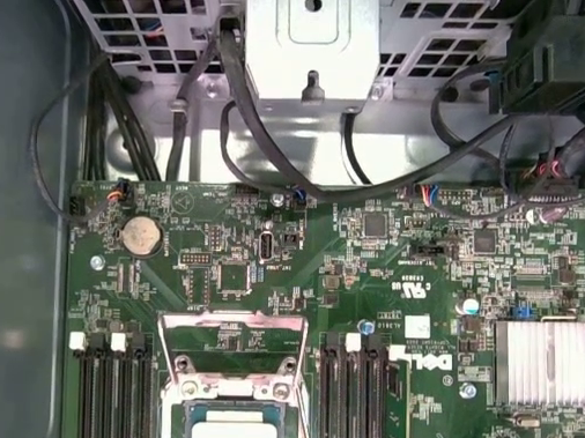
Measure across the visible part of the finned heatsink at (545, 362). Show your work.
Physical span ≈ 4.2 cm
Endpoints: (545, 323), (545, 406)
Span in pixels = 406 − 323 = 83 px
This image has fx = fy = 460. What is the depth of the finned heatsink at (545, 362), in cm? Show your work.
Distance = focal length × physical span / span in pixels = 460 × 4.2 / 83 = 23.3 cm
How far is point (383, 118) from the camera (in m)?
0.260
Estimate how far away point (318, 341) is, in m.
0.240
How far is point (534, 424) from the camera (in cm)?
23.4
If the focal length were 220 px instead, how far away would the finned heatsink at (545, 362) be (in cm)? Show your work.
Distance = focal length × physical span / span in pixels = 220 × 4.2 / 83 = 11.1 cm
